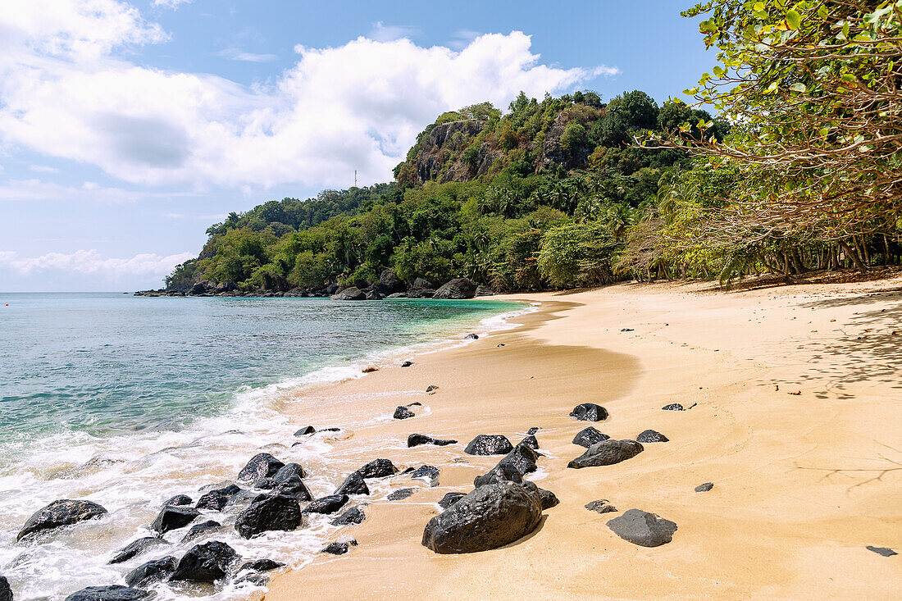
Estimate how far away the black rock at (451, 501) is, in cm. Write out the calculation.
Edges: (441, 508), (464, 492)
True size ≈ 26.3 cm
Size in pixels = √((464 - 441)² + (508 - 492)²) = 28 px
Focal length ≈ 450 px
Distance from the camera = focal length × true size / size in pixels = 450 × 26.3 / 28 = 422.7 cm
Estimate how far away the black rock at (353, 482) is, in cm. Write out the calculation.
Edges: (334, 491), (369, 491)
True size ≈ 38.8 cm
Size in pixels = 369 - 334 = 35 px
Distance from the camera = focal length × true size / size in pixels = 450 × 38.8 / 35 = 498.9 cm
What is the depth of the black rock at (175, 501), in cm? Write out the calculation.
Edges: (162, 503), (192, 500)
True size ≈ 33.2 cm
Size in pixels = √((192 - 162)² + (503 - 500)²) = 30 px
Distance from the camera = focal length × true size / size in pixels = 450 × 33.2 / 30 = 498.0 cm
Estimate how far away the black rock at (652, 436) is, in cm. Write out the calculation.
Edges: (636, 439), (669, 439)
True size ≈ 39.1 cm
Size in pixels = 669 - 636 = 33 px
Distance from the camera = focal length × true size / size in pixels = 450 × 39.1 / 33 = 533.2 cm
